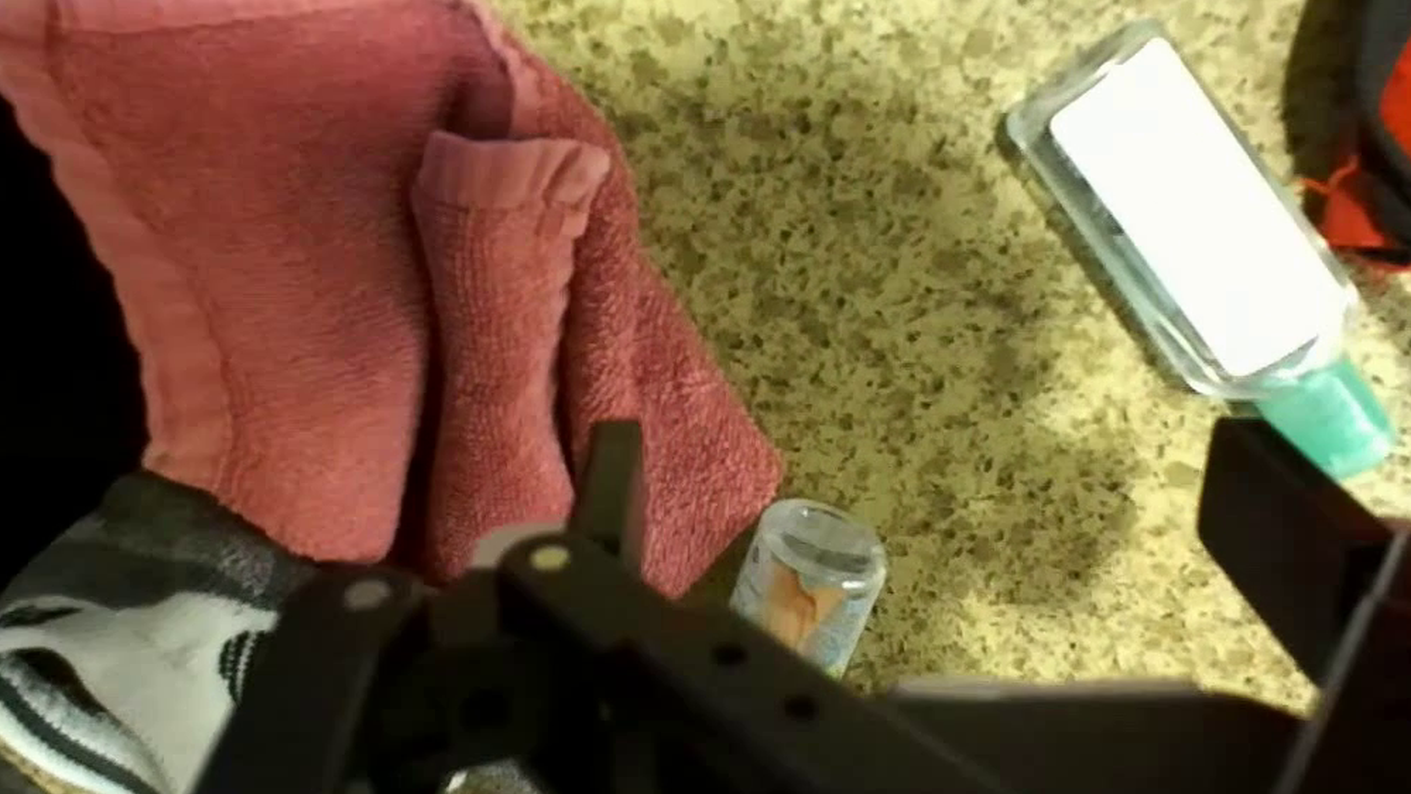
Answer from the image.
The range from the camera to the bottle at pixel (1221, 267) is 22.5 cm.
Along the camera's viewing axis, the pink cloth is 21.5 cm out.
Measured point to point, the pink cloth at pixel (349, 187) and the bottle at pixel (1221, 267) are 18.7 cm apart.
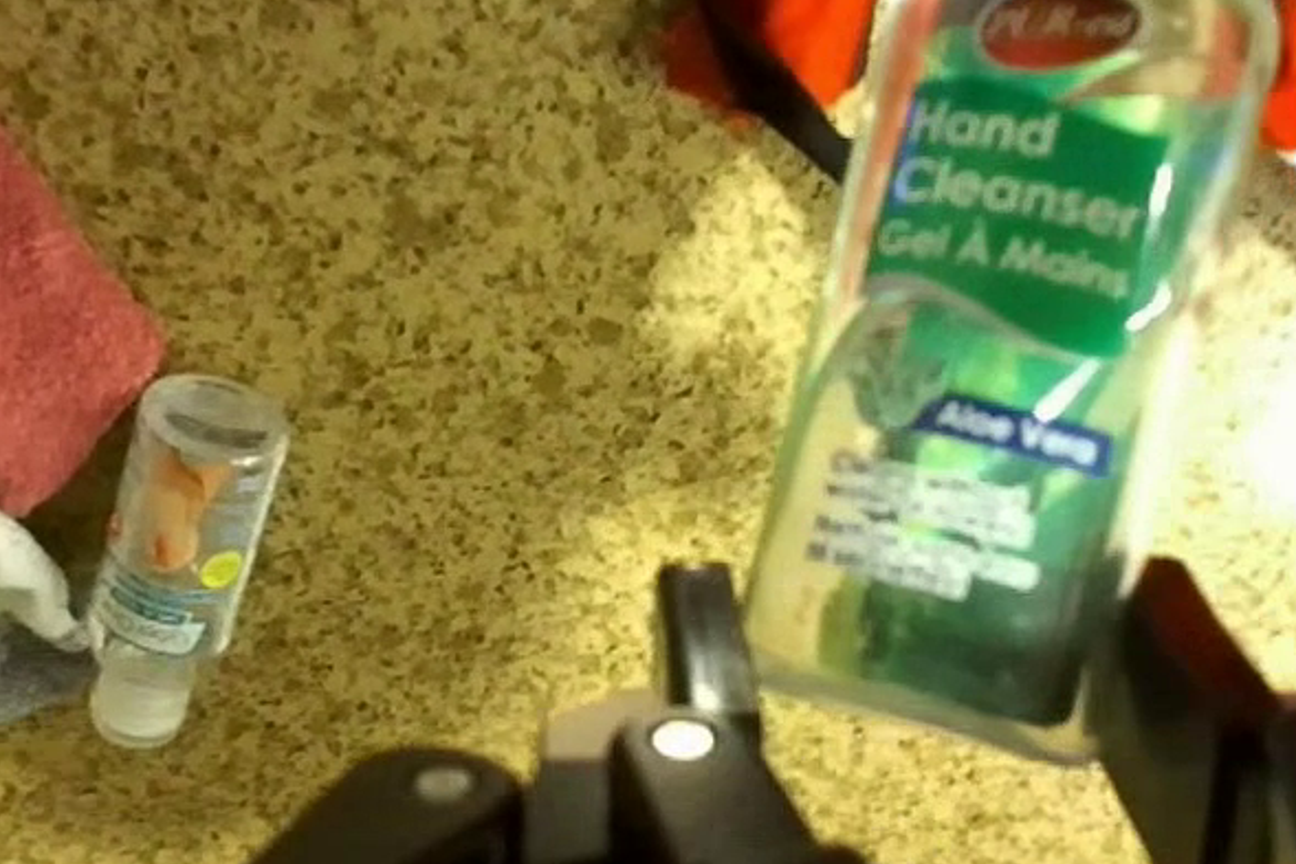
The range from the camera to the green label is 14.8 cm.
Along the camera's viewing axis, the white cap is 40.3 cm out.
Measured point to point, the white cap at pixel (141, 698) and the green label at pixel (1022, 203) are 31.0 cm apart.
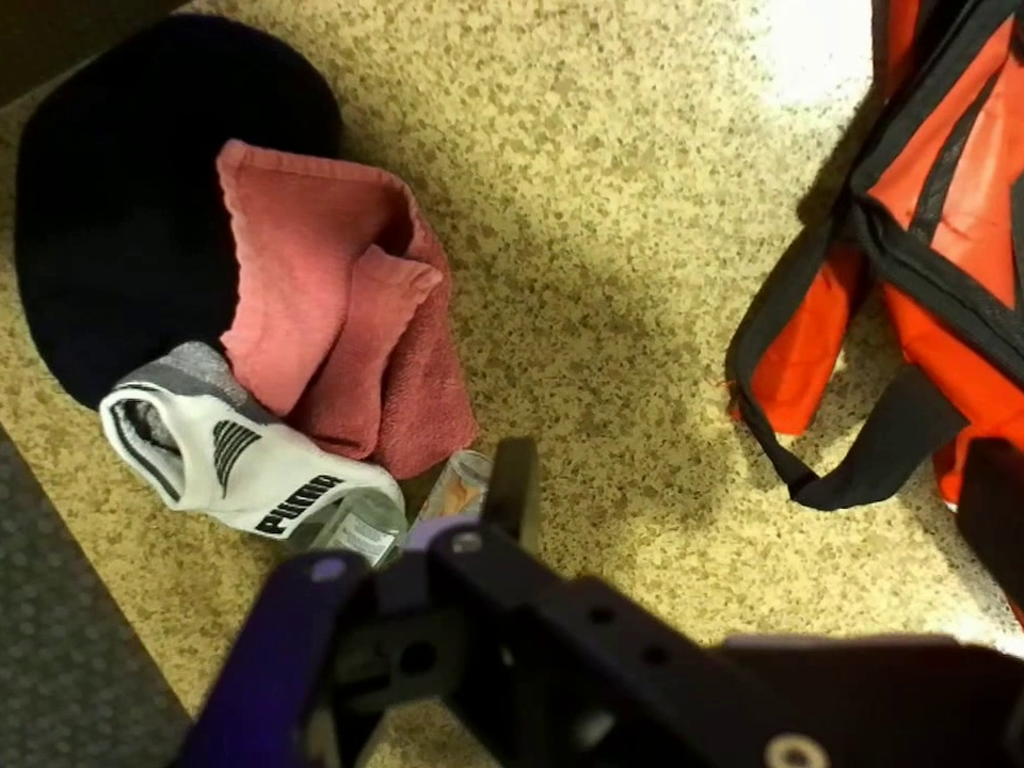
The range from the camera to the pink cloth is 39.8 cm.
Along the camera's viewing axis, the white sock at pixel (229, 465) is 37.7 cm out.
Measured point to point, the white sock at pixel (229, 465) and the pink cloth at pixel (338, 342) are 7.8 cm apart.
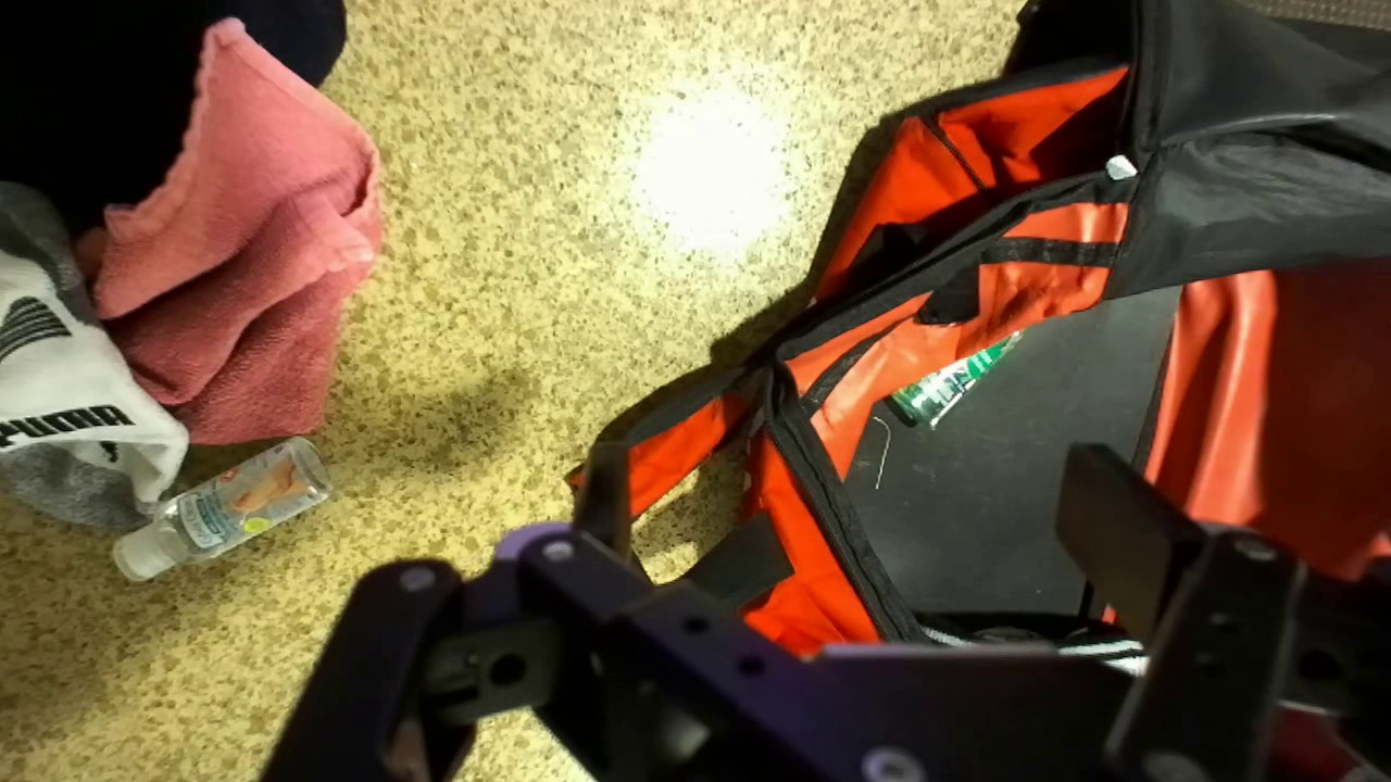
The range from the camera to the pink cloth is 34.8 cm.
